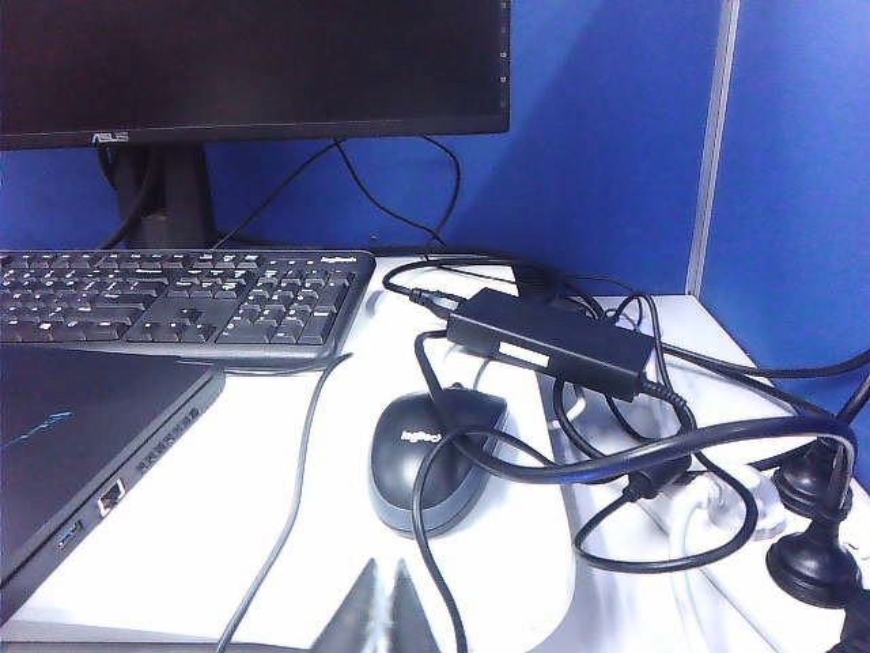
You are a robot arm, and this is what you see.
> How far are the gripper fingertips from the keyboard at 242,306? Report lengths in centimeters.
38.5
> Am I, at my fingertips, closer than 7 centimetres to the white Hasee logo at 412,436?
no
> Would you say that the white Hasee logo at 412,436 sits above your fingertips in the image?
yes
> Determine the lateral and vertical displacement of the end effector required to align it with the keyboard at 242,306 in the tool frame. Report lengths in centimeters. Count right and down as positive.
(-14.4, 14.4)
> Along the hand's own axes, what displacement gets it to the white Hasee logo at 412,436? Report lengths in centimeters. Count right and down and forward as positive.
(-0.8, 10.8, 15.0)
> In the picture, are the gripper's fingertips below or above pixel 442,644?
above
